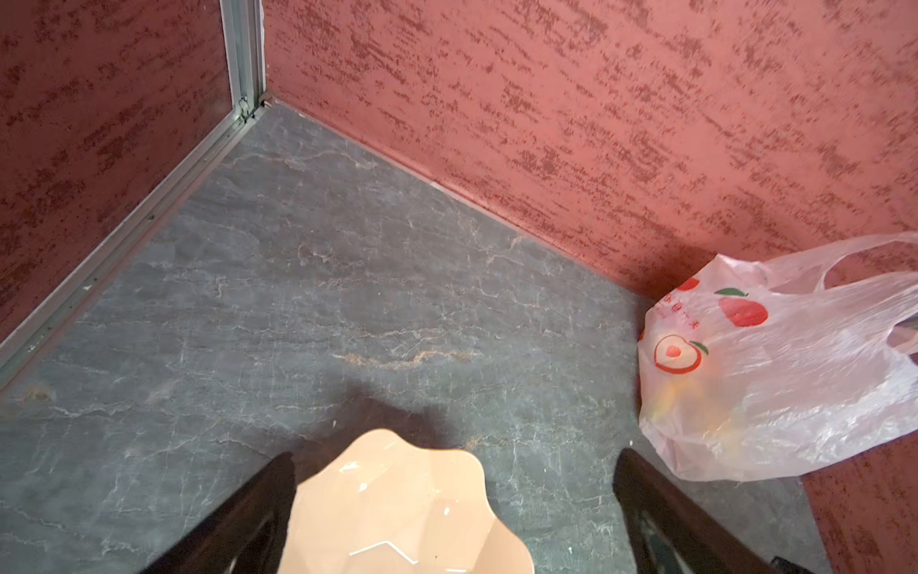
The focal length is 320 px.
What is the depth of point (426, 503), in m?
0.314
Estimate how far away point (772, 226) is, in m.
0.512
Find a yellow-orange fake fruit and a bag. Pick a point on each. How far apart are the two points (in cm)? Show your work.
Yellow-orange fake fruit: at (677, 357), depth ≈ 52.3 cm
Bag: at (779, 385), depth ≈ 40.8 cm
Offset across the image ≈ 5.2 cm
Depth offset = 52.3 - 40.8 = 11.5 cm
Total distance = √(offset across the image² + depth offset²) = √(5.2² + 11.5²) = 12.6 cm
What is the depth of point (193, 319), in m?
0.316
